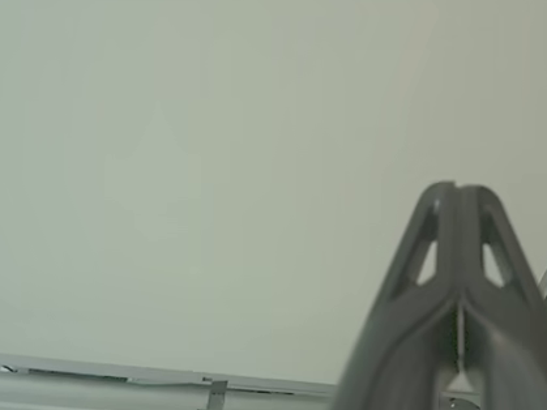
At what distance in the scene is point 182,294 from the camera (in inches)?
35.03

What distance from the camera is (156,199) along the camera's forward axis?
0.80m

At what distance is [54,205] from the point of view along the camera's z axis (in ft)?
2.66

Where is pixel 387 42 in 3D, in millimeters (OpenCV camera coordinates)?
(118, -171, 662)

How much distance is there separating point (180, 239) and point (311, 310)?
0.20 m

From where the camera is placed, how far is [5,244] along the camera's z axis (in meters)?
0.85

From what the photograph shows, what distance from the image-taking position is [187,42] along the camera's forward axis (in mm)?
680

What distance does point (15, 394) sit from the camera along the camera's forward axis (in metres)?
0.89

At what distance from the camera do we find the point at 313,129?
0.73 m

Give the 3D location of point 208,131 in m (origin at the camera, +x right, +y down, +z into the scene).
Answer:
(-0.068, -0.082, 0.740)

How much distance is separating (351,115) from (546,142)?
9.36 inches

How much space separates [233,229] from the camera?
822mm

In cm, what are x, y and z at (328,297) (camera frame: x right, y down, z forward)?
(7.6, 12.4, 88.4)

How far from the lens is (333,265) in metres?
0.85
